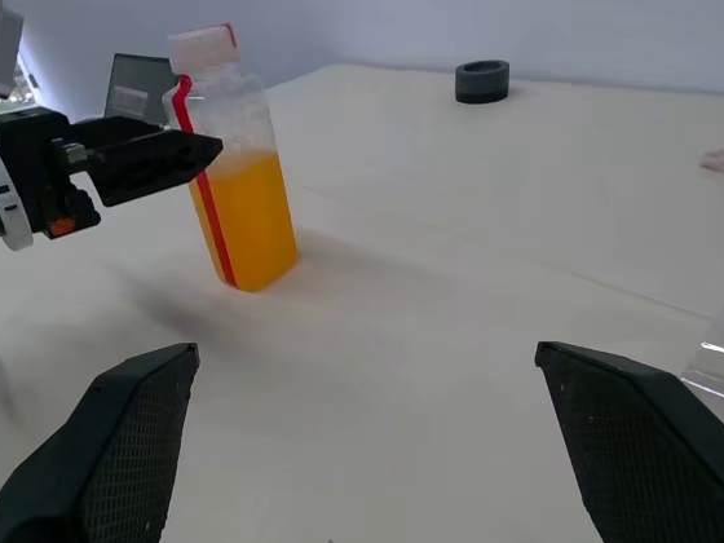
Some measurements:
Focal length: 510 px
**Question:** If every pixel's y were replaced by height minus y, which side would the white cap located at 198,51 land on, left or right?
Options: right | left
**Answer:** left

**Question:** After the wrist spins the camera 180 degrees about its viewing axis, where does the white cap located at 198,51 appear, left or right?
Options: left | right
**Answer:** right

